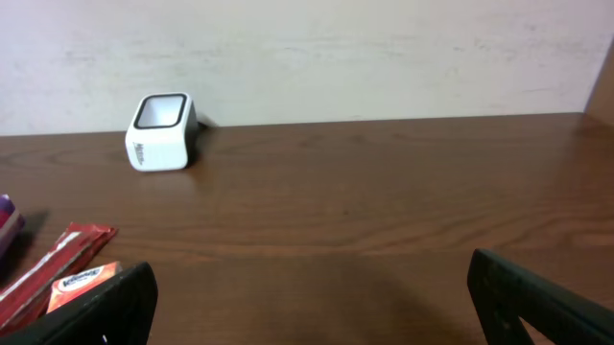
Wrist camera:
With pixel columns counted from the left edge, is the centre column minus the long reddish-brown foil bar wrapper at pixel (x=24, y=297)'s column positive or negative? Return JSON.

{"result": "positive"}

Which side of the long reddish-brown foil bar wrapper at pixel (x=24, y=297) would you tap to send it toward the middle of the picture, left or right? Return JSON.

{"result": "left"}

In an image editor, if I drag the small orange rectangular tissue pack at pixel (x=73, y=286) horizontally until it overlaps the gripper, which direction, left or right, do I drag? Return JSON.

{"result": "right"}

